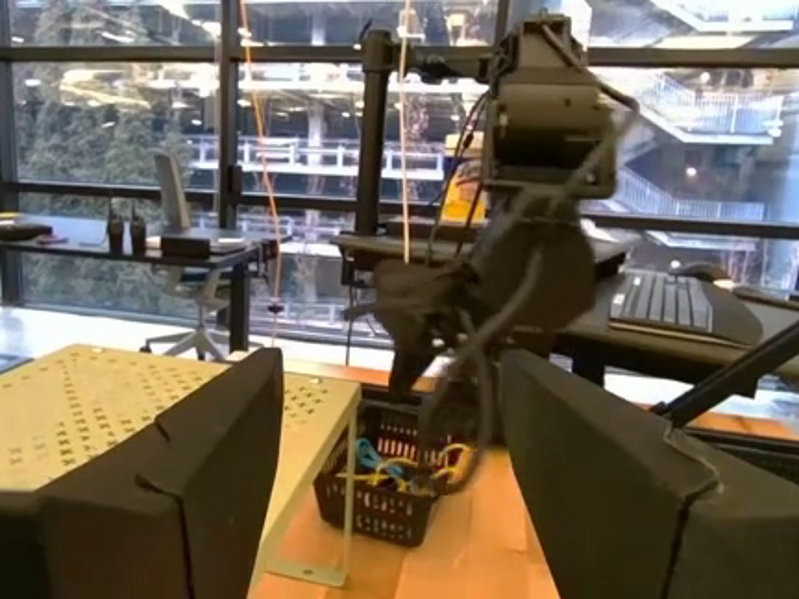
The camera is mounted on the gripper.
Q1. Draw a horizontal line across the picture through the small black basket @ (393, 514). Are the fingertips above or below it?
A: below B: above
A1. B

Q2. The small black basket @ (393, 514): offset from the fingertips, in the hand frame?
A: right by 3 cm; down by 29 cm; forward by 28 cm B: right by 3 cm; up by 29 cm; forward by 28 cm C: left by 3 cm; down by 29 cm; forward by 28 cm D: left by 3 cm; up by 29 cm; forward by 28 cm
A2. A

